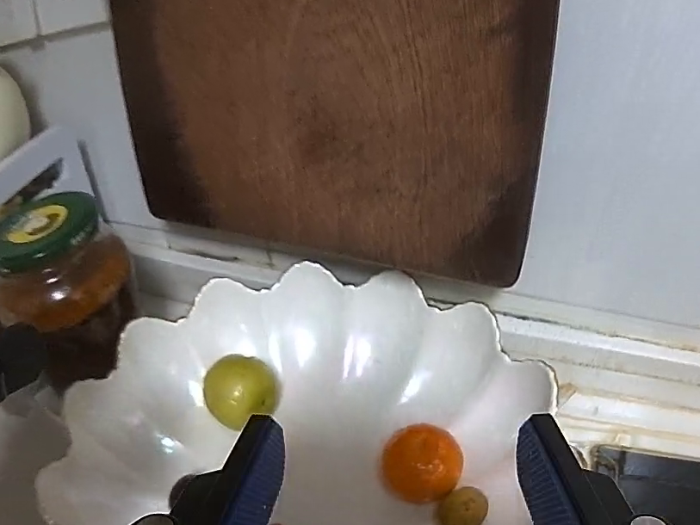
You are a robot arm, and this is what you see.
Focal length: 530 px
If you rotated the image a full 360 degrees, which side of the green fruit at column 242, row 387 would the small yellow fruit at column 461, row 511 be on, left or right?
Answer: right
If a line-scan sensor read this frame column by column starting from the left edge, which would it capture first, the green fruit at column 242, row 387 or the orange at column 424, row 461?
Answer: the green fruit
If this photo were flipped top-to-bottom, on which side of centre would the small yellow fruit at column 461, row 511 be: left or right?
Answer: right
